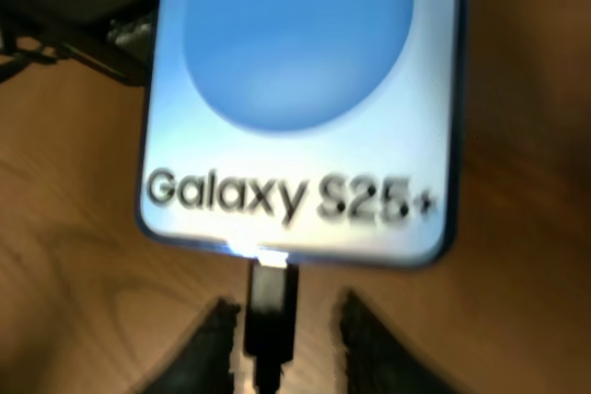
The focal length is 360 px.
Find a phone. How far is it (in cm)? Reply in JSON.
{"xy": [300, 165], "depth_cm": 7.5}
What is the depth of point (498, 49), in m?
0.28
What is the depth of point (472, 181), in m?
0.26
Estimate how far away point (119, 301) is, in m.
0.31
